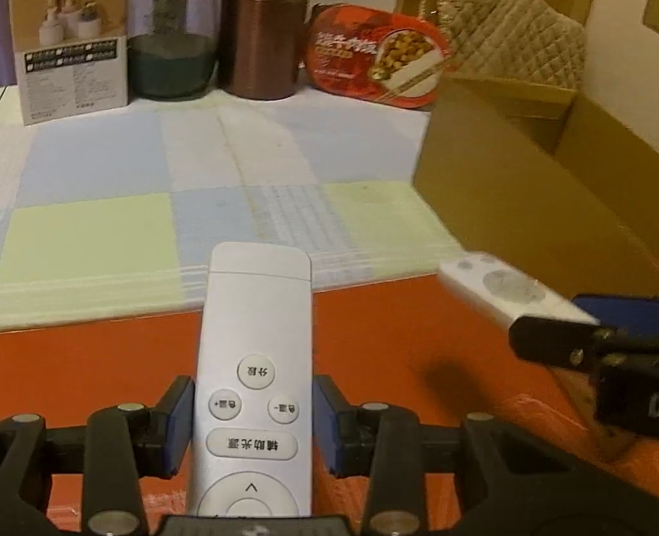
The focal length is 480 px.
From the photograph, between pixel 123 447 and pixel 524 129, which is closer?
pixel 123 447

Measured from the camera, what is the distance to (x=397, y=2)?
2.273 ft

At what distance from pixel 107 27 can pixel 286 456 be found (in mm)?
502

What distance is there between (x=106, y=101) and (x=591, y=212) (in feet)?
1.677

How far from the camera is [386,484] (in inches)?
2.87

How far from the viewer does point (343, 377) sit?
30.7cm

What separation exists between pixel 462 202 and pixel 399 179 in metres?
0.100

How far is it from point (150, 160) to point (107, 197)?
2.83 inches

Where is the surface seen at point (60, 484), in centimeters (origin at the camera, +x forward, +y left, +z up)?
(20.7, 13.8, -11.6)

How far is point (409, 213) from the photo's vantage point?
0.459 meters

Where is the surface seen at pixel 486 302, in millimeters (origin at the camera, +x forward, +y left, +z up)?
(210, -71, -15)

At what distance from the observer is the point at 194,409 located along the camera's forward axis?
0.136 m

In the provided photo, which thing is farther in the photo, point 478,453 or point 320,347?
point 320,347

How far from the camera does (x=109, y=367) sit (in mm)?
273

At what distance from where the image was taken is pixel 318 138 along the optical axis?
1.758 ft

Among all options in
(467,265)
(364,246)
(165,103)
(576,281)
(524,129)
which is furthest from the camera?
(165,103)

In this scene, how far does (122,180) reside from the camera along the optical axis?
1.356 ft
